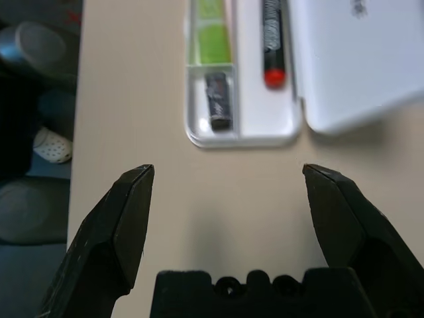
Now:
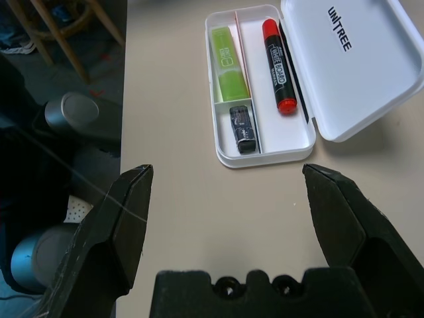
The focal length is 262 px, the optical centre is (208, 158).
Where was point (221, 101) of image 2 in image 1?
[196, 63]
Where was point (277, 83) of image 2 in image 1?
[266, 47]
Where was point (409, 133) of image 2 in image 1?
[408, 126]
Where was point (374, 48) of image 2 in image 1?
[393, 20]
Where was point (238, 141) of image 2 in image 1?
[211, 117]
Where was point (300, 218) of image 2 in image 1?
[268, 214]
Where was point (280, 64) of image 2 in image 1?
[274, 21]
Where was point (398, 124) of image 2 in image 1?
[398, 114]
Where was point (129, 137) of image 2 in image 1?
[85, 98]
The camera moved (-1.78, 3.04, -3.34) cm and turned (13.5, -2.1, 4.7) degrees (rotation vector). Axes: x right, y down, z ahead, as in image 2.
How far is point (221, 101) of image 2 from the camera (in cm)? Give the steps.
Same point in image 1: (196, 63)
Lens distortion: small
Corrected for the turn = (196, 63) rotated by (-13.5, 2.1, -4.7) degrees = (201, 129)
Disparity in y = 129 - 101 = 28 px
Pixels from centre = 129 - 158 = -29 px
Depth = (focal length * move down - pixels from centre * move ahead) / disparity = (262 * 3.04 - (-29) * (-3.34)) / 28 = (796.48 - 96.86) / 28 = 699.62 / 28 = 25.0 cm
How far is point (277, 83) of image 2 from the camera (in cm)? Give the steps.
Same point in image 1: (266, 47)
Lens distortion: small
Corrected for the turn = (266, 47) rotated by (-13.5, 2.1, -4.7) degrees = (266, 109)
Disparity in y = 109 - 83 = 26 px
Pixels from centre = 109 - 158 = -49 px
Depth = (focal length * move down - pixels from centre * move ahead) / disparity = (262 * 3.04 - (-49) * (-3.34)) / 26 = (796.48 - 163.66) / 26 = 632.82 / 26 = 24.3 cm
